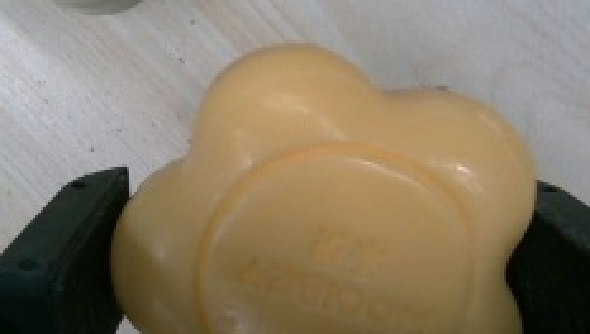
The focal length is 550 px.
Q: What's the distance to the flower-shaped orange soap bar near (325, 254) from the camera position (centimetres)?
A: 7.2
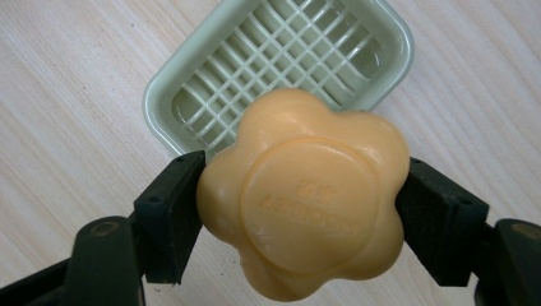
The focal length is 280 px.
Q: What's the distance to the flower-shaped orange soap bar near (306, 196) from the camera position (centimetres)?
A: 7.1
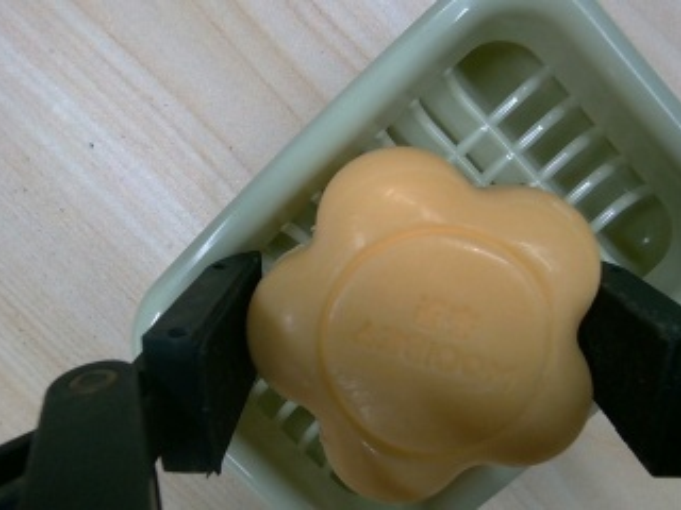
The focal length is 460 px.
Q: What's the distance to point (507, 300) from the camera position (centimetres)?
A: 6.8
